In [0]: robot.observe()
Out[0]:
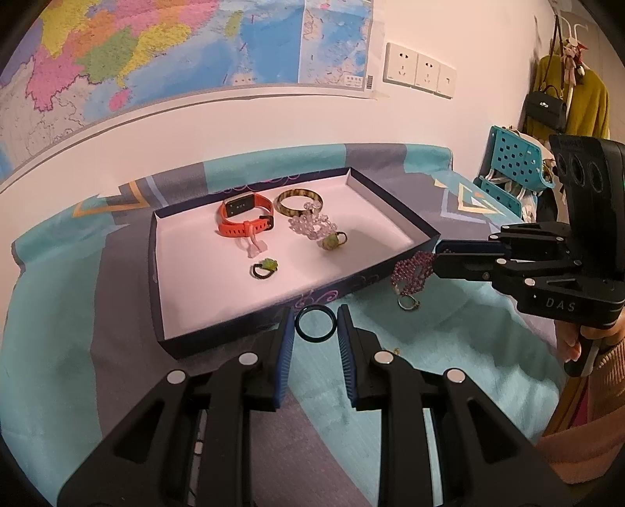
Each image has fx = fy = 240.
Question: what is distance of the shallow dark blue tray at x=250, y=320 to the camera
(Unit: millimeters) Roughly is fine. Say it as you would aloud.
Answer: One hundred sixty-eight millimetres.

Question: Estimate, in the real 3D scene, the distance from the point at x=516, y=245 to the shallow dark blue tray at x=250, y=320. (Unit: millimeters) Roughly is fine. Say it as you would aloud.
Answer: Two hundred sixteen millimetres.

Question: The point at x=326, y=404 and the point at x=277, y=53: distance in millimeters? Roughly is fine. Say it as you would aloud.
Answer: Four hundred thirty-one millimetres.

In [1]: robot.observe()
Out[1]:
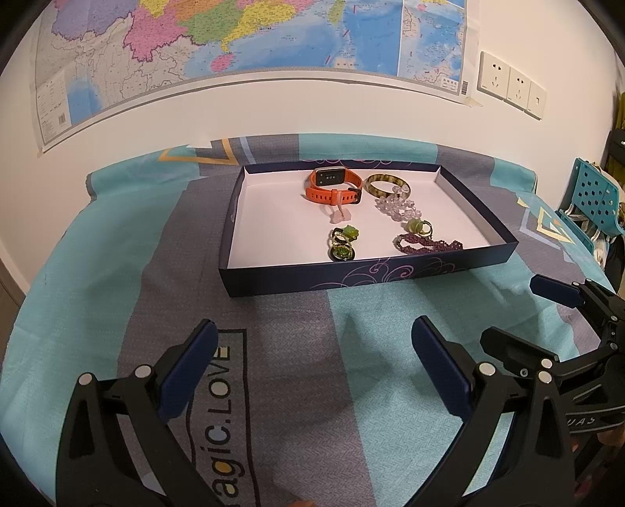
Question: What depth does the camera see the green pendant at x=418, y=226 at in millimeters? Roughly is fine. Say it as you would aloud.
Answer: Two hundred thirty-six millimetres.

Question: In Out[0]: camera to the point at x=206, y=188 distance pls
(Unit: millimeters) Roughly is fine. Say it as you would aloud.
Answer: Three hundred thirty-six millimetres.

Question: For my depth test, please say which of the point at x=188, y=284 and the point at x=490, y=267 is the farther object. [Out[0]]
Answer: The point at x=188, y=284.

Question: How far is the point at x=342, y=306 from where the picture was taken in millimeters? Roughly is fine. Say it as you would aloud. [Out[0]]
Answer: One hundred seventeen millimetres.

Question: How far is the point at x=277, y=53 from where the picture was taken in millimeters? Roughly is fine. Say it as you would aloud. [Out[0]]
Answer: Two hundred sixty-eight millimetres.

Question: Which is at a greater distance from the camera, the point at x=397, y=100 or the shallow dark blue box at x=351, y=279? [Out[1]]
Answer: The point at x=397, y=100.

